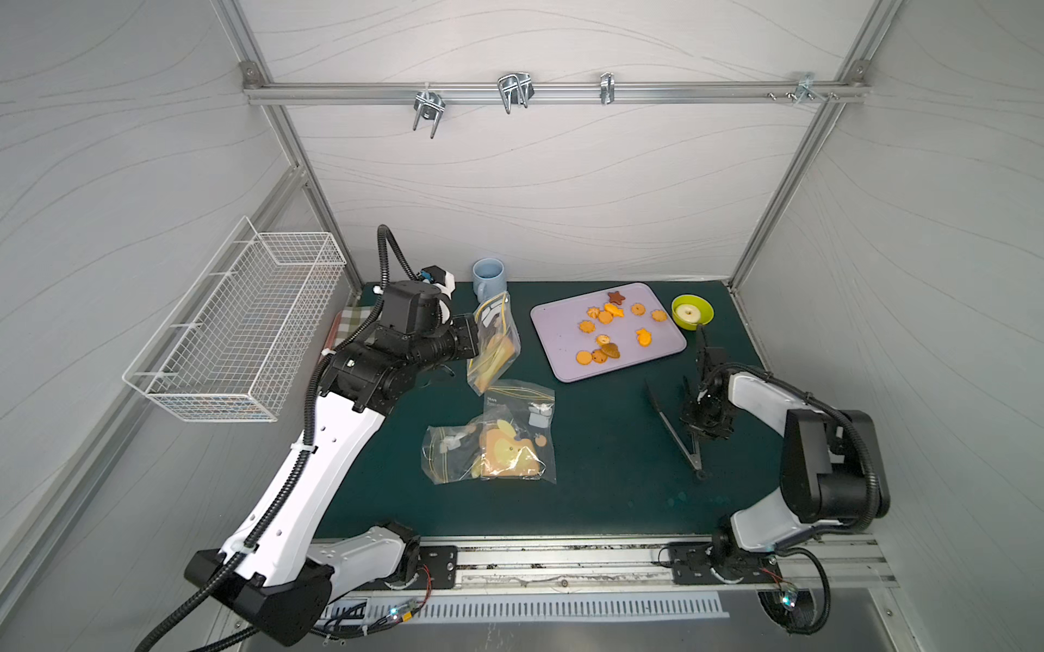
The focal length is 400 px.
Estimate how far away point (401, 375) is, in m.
0.45
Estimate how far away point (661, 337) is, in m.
1.11
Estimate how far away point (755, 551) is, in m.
0.65
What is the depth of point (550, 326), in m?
1.12
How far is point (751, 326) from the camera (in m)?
1.21
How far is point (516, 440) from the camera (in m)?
0.89
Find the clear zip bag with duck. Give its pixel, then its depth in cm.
(493, 445), 86.1 cm
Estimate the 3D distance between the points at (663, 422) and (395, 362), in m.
0.69
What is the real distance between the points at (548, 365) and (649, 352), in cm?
27.6
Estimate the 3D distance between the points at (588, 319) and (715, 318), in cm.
34.4
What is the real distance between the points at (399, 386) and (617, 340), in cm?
74.5
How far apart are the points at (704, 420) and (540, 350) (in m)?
0.45
